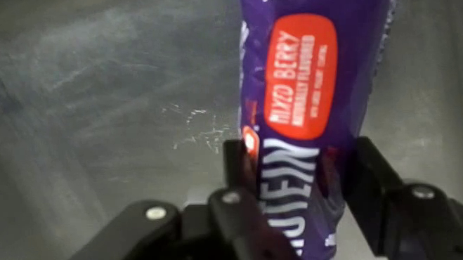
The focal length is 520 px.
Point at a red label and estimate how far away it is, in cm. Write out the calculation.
Position in the image: (301, 71)
Edges: (266, 74), (334, 78)
Size in pixels = √((334 - 266)² + (78 - 74)²) = 68 px
Real size ≈ 1.8 cm
Depth = focal length × real size / size in pixels = 520 × 1.8 / 68 = 13.8 cm
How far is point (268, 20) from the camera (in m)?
0.129
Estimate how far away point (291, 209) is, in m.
0.161
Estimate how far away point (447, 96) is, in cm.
31.3
